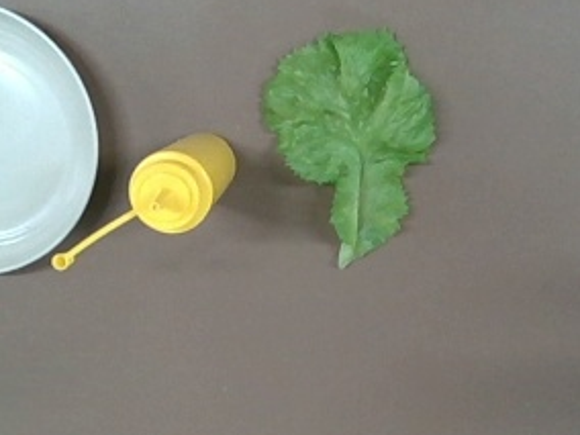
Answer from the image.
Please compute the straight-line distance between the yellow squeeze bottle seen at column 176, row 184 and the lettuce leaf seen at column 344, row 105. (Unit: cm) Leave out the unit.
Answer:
17.1
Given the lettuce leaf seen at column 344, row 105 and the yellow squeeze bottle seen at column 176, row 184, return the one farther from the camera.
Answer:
lettuce leaf
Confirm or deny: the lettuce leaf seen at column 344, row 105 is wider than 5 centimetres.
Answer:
yes
